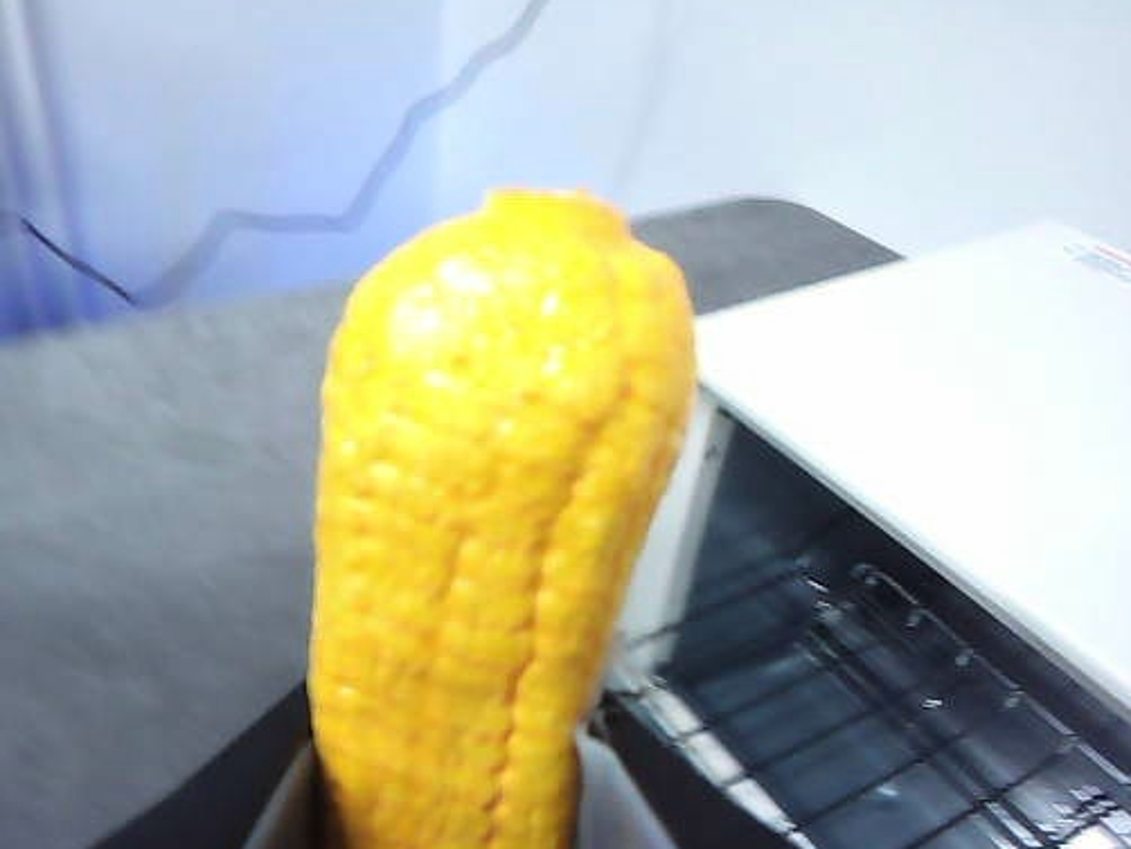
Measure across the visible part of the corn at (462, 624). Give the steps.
Actual size ~ 3.1 cm
Edge pixels: (314, 616), (609, 633)
Size in pixels = sqrt((609 - 314)**2 + (633 - 616)**2) = 295 px
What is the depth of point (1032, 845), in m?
0.402
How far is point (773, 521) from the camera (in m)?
0.396
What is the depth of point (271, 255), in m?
1.309
